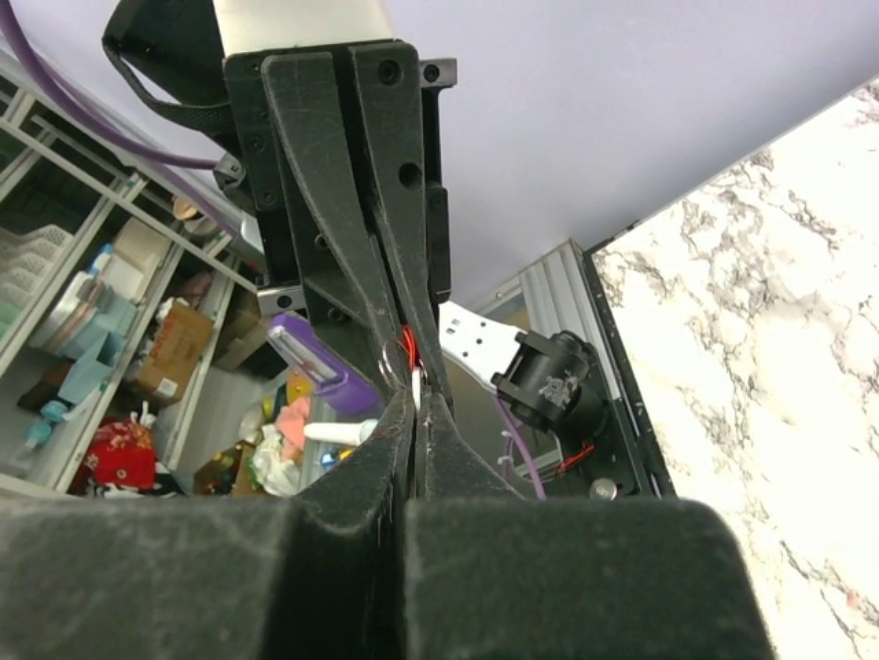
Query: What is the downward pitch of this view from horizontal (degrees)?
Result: 34
